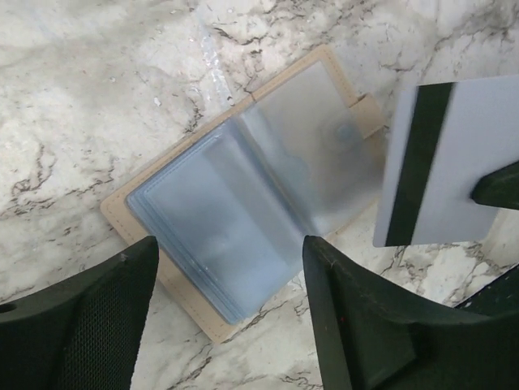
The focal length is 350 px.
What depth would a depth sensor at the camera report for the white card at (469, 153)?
0.137 m

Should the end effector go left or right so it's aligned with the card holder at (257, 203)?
Right

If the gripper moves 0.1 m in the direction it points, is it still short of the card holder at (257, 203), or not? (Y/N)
N

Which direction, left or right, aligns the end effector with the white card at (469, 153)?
Right

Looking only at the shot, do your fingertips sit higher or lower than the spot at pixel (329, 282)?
Higher

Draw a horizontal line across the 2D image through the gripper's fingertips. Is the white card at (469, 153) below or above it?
Above

